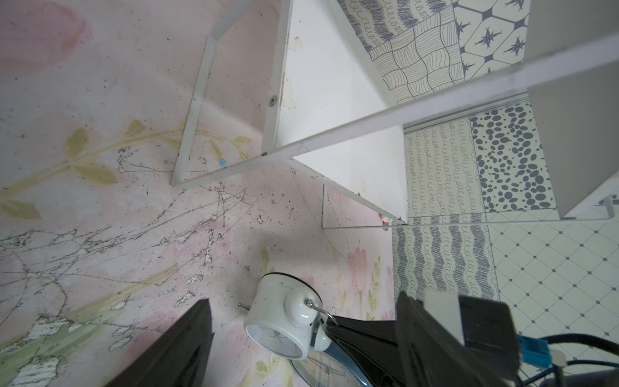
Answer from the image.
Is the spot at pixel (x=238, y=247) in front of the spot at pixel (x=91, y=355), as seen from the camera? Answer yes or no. no
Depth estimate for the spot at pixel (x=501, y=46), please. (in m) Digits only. 0.556
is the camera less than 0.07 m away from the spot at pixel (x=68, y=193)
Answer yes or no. no
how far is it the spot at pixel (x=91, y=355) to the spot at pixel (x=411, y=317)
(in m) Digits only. 0.246
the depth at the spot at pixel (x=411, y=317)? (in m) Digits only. 0.088
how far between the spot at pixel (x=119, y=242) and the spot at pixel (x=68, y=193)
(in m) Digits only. 0.053
